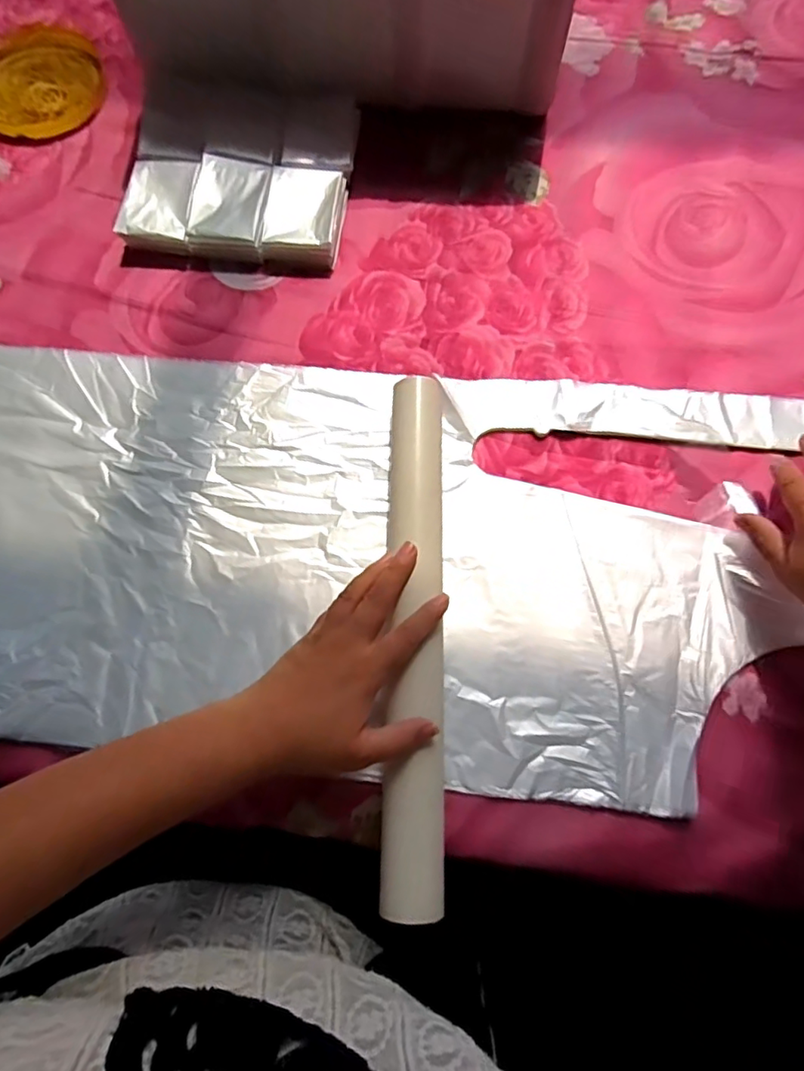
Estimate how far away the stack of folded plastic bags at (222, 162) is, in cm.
51.8
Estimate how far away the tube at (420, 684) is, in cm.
39.0
